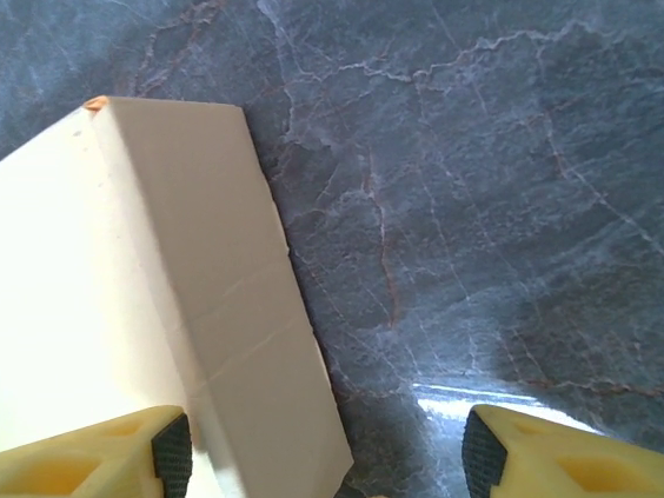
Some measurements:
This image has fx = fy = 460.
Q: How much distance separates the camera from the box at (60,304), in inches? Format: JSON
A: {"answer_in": 4.1}
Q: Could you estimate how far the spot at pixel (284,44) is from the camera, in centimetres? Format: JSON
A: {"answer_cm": 10.7}
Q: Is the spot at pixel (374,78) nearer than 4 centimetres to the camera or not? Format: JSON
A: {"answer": false}
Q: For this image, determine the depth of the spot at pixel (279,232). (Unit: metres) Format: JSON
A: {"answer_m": 0.120}
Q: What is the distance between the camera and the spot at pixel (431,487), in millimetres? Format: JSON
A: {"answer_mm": 120}
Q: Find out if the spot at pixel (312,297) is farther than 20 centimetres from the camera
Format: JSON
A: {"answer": false}
